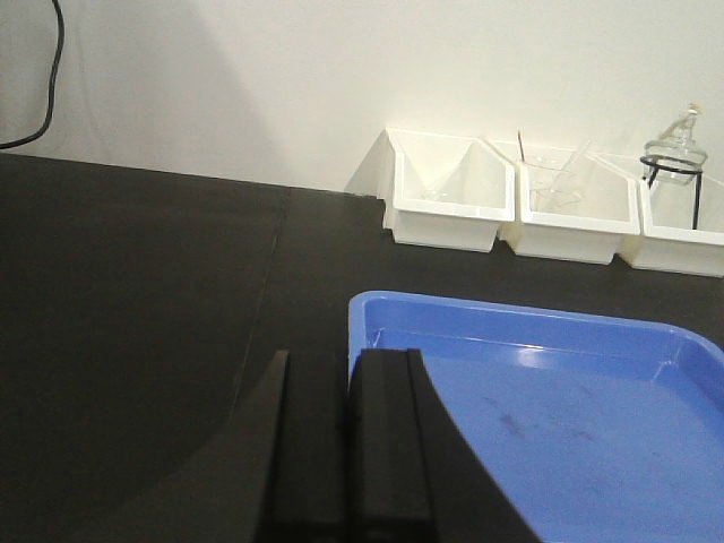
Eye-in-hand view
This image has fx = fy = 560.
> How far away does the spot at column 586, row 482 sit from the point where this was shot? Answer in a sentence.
In camera coordinates, the spot at column 586, row 482 has a depth of 36.4 centimeters.
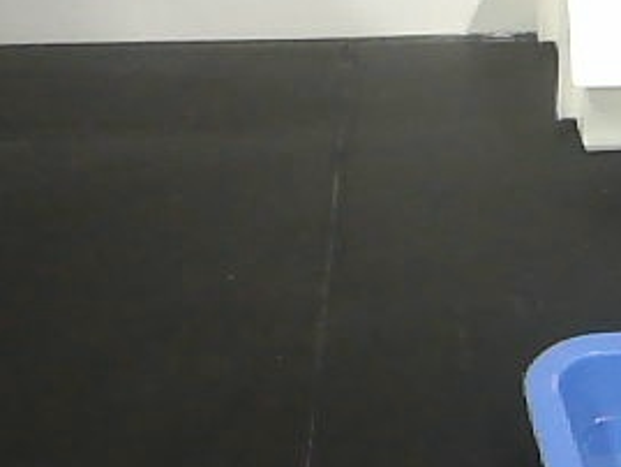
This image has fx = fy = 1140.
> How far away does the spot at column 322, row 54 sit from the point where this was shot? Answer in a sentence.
In camera coordinates, the spot at column 322, row 54 has a depth of 83.8 centimeters.
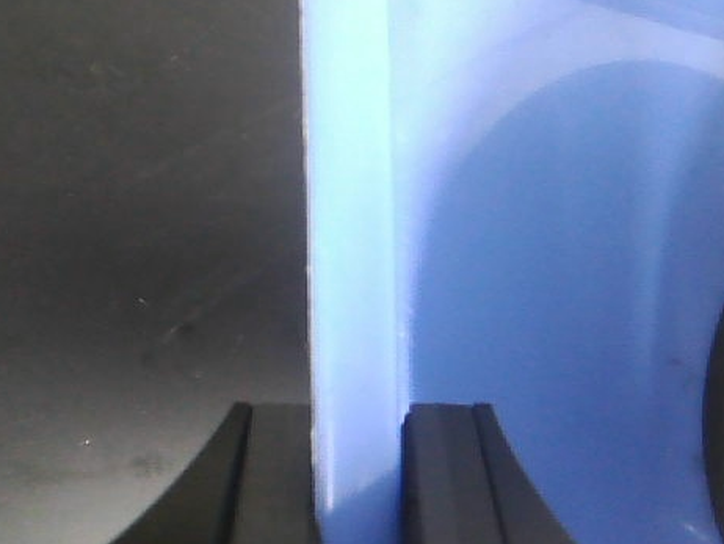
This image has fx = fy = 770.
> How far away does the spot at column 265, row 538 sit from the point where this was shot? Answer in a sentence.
In camera coordinates, the spot at column 265, row 538 has a depth of 8.0 centimeters.
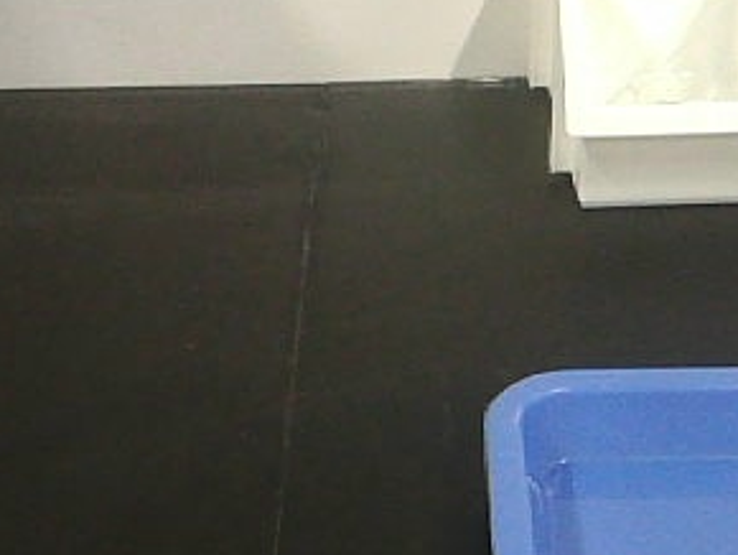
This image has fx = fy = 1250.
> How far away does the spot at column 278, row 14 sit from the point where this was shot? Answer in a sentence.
In camera coordinates, the spot at column 278, row 14 has a depth of 84.4 centimeters.
